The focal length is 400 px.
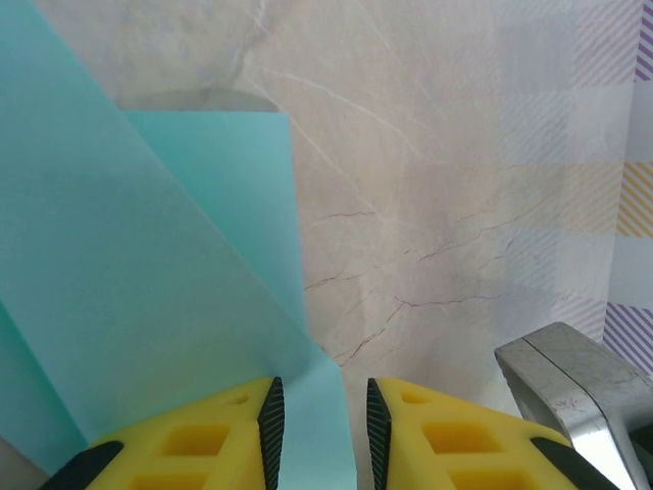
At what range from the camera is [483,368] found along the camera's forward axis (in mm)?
199

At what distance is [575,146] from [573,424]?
0.780ft

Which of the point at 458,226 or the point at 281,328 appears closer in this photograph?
the point at 281,328

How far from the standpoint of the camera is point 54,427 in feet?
0.213

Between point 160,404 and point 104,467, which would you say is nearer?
point 104,467

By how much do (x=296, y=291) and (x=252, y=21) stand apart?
2.38 inches

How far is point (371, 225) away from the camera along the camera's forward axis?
0.118 metres

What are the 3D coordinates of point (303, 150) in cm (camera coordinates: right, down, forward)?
(-0.4, -2.3, 9.5)

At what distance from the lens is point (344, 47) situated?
10.0 centimetres

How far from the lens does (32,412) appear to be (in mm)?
62

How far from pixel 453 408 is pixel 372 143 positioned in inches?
2.85

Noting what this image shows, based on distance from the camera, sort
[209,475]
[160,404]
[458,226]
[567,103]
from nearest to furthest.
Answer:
[209,475]
[160,404]
[458,226]
[567,103]

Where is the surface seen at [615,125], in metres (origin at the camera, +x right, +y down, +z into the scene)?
(0.263, -0.108, 0.353)

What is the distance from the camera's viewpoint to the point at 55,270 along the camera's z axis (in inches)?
2.44

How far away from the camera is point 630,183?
46.5 centimetres

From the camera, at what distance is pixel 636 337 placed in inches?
19.51

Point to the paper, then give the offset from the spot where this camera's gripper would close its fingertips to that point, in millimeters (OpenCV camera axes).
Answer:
(153, 306), offset (-32, -24, -19)
